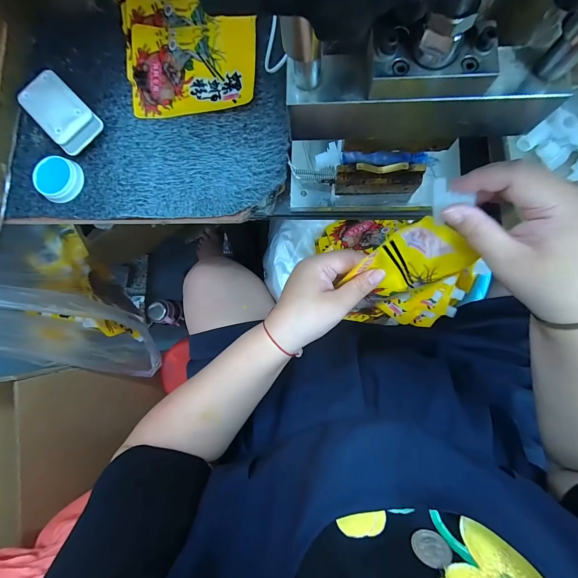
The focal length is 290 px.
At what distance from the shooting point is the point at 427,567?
192 mm

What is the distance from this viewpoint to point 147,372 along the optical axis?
2.377 ft

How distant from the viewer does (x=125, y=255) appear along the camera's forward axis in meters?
1.033

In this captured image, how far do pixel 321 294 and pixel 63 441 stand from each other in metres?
0.647

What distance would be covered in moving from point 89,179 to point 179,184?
0.128m

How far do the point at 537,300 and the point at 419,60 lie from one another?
7.55 inches

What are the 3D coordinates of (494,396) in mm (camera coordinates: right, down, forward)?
(276, 144, 391)

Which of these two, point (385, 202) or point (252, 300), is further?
point (252, 300)

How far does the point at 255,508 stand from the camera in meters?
0.223

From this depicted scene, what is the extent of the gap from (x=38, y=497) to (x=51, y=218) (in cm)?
51.9

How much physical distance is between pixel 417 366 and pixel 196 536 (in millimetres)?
324

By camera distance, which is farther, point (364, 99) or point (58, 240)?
point (58, 240)

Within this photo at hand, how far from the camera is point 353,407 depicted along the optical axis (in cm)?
31.9

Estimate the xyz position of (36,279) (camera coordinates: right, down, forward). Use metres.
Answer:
(-0.569, -0.021, 0.657)

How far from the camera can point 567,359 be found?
0.238m

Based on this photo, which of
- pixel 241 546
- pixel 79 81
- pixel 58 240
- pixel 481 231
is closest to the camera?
pixel 241 546

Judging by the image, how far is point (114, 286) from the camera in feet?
2.575

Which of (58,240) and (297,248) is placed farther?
(58,240)

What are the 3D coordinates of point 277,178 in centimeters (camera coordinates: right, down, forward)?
(-1.5, -14.5, 38.3)

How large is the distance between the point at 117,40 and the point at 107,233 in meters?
0.649

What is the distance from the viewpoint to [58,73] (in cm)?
41.9

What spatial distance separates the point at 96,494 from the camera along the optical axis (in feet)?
0.959

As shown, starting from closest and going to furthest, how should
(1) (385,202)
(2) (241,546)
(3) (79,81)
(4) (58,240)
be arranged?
1. (2) (241,546)
2. (1) (385,202)
3. (3) (79,81)
4. (4) (58,240)
